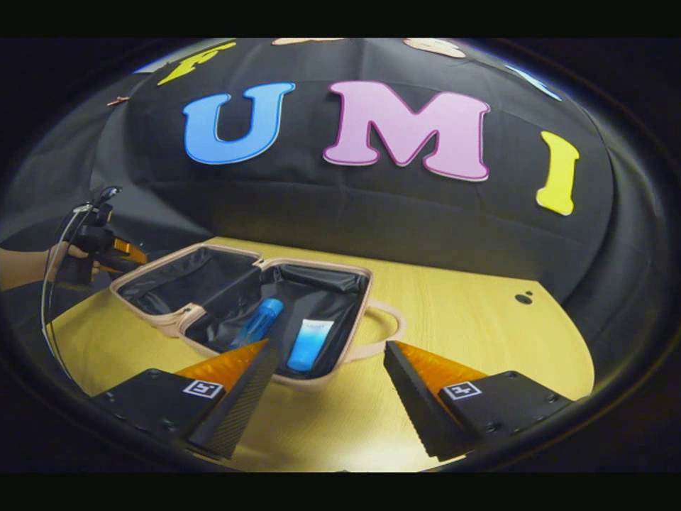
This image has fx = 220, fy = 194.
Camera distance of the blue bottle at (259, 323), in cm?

30.1 centimeters

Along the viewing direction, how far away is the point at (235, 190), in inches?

19.5 inches

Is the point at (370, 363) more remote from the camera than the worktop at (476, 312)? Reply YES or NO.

NO

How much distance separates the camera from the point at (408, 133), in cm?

34.7 centimeters

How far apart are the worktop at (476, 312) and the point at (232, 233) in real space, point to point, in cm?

71.2 centimeters

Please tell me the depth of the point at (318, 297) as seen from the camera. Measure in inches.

15.2 inches

